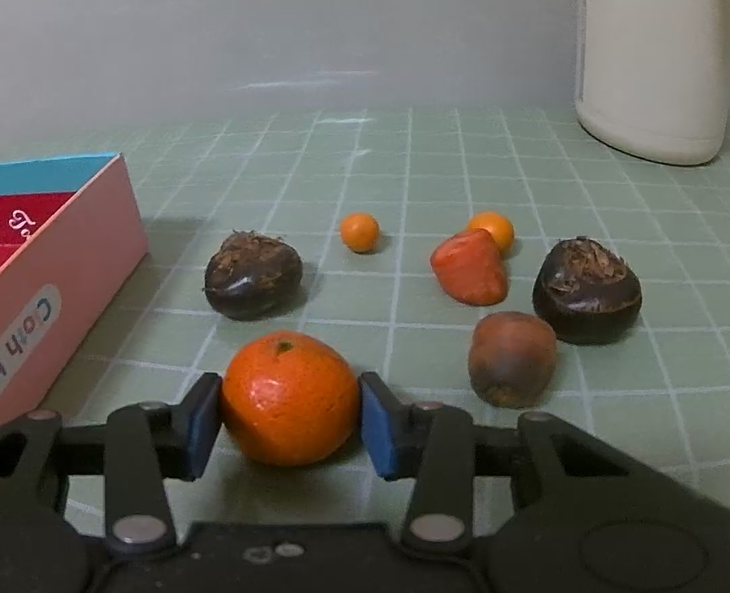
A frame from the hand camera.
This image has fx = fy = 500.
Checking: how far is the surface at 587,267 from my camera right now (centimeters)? 17.7 cm
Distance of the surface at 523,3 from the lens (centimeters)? 36.5 cm
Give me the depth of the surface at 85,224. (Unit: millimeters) 190 mm
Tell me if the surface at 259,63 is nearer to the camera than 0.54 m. yep
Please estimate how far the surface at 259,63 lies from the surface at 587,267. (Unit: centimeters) 37.5 cm
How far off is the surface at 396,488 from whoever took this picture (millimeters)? 144 mm
